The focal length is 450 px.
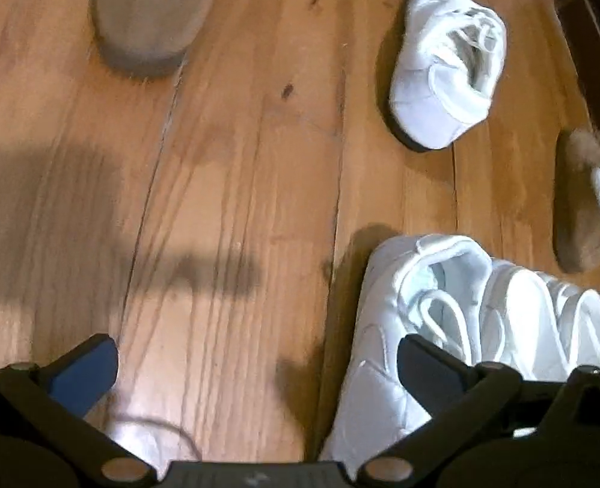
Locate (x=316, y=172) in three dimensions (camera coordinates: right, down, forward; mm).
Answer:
(13, -54, 337)

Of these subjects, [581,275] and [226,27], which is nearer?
[226,27]

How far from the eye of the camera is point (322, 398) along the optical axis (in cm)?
30.1

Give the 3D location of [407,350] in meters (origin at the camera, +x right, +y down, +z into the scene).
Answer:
(0.033, 0.032, 0.130)

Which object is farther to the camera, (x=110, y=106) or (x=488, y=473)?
(x=110, y=106)

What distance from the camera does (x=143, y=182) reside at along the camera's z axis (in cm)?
26.7

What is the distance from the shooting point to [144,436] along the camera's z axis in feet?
0.774

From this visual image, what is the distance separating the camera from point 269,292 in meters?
0.296

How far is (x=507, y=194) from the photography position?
46.8 cm

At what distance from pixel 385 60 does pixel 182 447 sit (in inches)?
14.92

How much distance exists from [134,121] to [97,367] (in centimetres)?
20.5

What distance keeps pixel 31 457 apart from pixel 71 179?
0.223m

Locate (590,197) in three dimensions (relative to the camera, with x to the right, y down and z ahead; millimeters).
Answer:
(361, -56, 469)

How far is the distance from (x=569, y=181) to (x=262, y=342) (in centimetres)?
47.3

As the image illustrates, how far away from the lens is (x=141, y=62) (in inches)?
10.22

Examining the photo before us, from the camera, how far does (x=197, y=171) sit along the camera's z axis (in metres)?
0.288

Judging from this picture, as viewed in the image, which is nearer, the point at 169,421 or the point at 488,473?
the point at 488,473

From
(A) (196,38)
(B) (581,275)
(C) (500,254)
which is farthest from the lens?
(B) (581,275)

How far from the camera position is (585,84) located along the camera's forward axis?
27.48 inches

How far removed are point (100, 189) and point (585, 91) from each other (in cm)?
84.7

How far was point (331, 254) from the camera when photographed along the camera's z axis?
1.078 feet

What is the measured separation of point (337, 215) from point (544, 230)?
0.318m

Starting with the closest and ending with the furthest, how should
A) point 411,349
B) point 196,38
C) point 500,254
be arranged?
point 411,349, point 196,38, point 500,254
